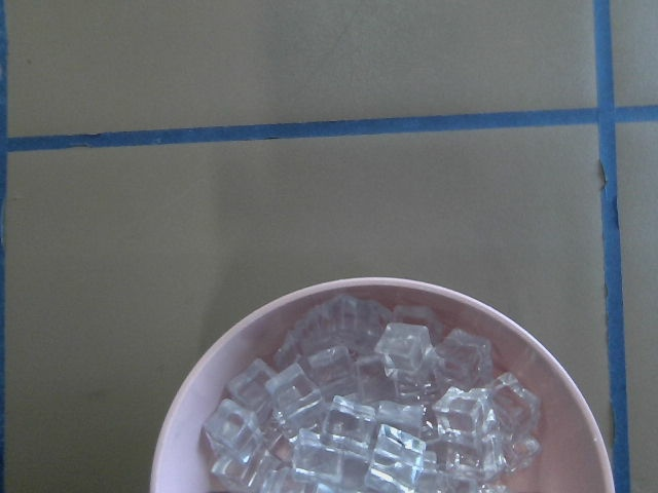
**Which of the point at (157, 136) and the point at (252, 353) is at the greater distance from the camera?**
the point at (157, 136)

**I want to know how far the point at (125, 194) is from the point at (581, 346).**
31.2 centimetres

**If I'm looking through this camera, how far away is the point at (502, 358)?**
24.9 centimetres

